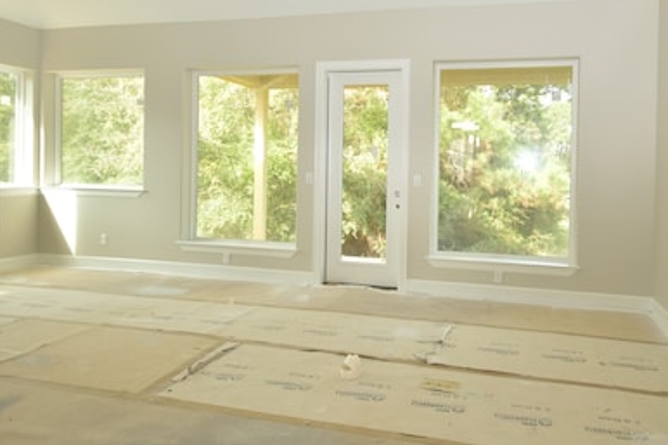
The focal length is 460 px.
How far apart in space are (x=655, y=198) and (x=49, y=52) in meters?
6.56

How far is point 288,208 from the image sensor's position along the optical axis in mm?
5005

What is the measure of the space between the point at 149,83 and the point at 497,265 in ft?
13.7

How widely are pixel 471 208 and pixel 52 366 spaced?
3306 millimetres

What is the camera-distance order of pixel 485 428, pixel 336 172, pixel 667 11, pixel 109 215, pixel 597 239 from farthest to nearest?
pixel 109 215 → pixel 336 172 → pixel 597 239 → pixel 667 11 → pixel 485 428

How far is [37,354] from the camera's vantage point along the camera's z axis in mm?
3372

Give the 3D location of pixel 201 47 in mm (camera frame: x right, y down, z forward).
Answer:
(-1368, -1890, 5005)

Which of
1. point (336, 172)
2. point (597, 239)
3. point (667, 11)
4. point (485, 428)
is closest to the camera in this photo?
point (485, 428)

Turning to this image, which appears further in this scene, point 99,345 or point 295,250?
point 295,250

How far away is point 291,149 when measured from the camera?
491 centimetres

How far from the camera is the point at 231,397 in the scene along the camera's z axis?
2.66 m

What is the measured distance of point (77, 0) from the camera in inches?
204

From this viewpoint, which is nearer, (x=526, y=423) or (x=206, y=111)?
(x=526, y=423)

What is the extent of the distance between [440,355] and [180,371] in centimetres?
156

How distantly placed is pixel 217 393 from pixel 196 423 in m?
0.28

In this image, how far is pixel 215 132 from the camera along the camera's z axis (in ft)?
17.3

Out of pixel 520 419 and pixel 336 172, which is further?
pixel 336 172

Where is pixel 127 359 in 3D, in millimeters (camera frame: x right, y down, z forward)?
(-1217, 806, 3210)

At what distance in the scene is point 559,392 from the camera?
246cm

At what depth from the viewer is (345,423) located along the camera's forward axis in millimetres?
2320

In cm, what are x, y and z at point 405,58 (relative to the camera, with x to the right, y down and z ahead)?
(70, -159, 420)

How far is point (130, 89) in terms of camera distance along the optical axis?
5.53 metres

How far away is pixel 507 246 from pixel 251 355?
8.10 feet
